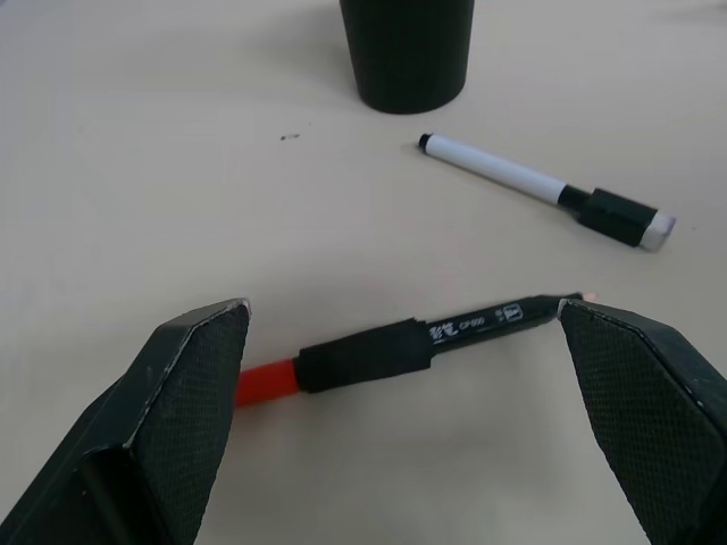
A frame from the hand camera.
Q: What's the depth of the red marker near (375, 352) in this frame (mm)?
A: 148 millimeters
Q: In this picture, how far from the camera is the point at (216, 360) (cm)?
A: 8.3 centimeters
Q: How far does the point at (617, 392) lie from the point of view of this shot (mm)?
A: 80 millimeters
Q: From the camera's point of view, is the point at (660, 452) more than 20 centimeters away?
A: nope
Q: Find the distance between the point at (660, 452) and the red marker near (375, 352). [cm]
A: 9.1 centimeters
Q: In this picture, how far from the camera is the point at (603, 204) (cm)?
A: 16.9 centimeters
